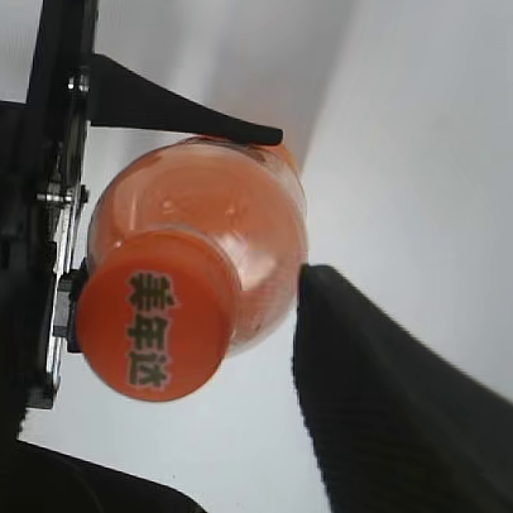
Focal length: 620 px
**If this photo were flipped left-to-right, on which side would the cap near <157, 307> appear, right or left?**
right

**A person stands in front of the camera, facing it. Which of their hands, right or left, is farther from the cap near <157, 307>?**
left

